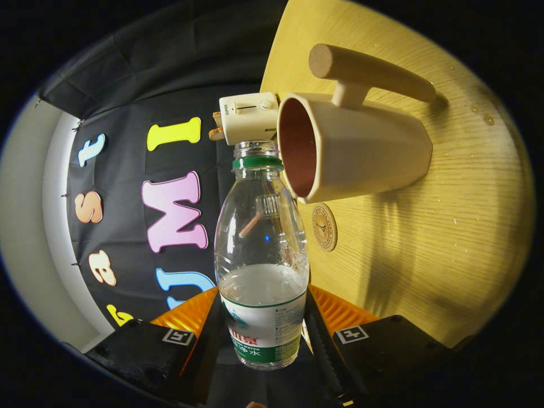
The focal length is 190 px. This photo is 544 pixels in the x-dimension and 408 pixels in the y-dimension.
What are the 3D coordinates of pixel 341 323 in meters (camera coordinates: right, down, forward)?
(0.040, 0.075, 0.077)

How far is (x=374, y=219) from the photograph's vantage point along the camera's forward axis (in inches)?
7.79

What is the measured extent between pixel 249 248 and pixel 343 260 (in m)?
0.245

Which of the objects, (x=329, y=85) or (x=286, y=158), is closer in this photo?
(x=286, y=158)

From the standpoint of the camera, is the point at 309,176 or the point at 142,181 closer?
the point at 309,176

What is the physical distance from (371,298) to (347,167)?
9.23 inches

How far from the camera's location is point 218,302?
0.106 m

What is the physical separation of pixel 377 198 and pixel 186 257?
75.3 cm

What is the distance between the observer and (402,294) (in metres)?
0.148

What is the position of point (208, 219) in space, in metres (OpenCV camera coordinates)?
(-0.261, 0.069, 0.729)

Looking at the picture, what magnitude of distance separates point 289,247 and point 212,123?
86.2 centimetres

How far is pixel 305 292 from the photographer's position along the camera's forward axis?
105 mm

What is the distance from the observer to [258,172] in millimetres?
107

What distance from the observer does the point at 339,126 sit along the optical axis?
81mm

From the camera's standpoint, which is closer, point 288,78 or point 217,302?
point 217,302

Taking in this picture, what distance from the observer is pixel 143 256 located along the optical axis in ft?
2.191

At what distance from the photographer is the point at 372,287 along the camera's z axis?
0.205 meters

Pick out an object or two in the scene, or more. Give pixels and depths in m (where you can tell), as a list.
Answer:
- small round coaster [324, 226]: 0.331 m
- clear ribbed plastic bottle [262, 243]
- smooth cream cup [358, 150]: 0.087 m
- pale wood-grain table [437, 226]
